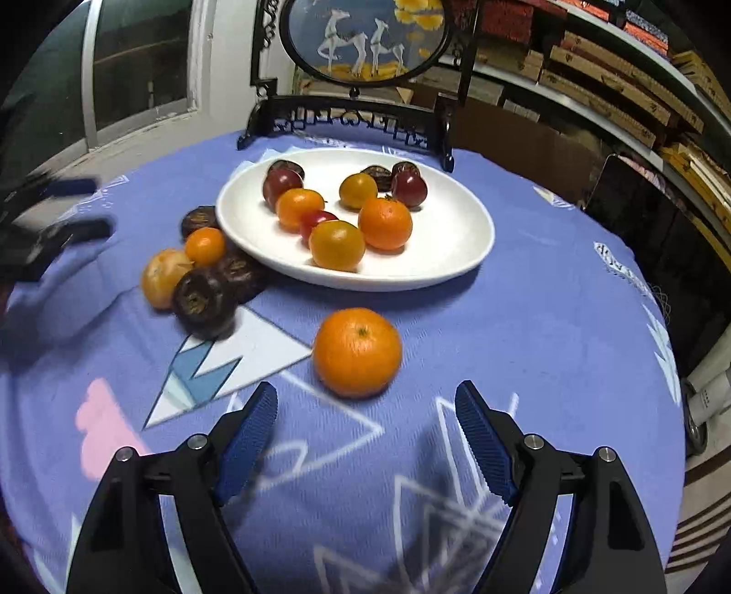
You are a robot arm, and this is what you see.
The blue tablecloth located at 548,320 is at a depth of 21 cm.
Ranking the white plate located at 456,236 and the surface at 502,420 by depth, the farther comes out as the white plate located at 456,236.
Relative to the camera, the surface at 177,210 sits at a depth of 25 cm.
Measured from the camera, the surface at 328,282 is 16 cm away.
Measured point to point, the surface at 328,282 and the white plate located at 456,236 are 15 cm apart.
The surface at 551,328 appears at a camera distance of 20 cm.
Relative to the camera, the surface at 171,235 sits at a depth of 22 cm.
